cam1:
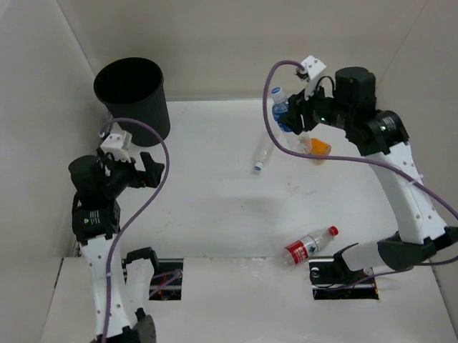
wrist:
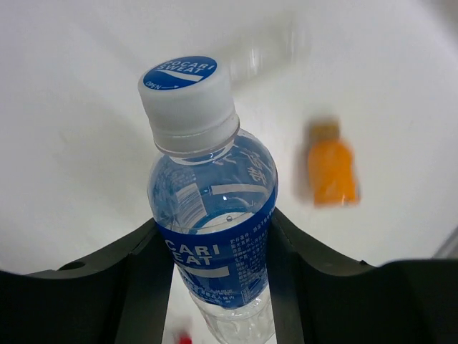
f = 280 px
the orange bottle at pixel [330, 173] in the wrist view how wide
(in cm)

6.2 centimeters

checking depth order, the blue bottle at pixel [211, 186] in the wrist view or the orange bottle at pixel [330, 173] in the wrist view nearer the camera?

the blue bottle

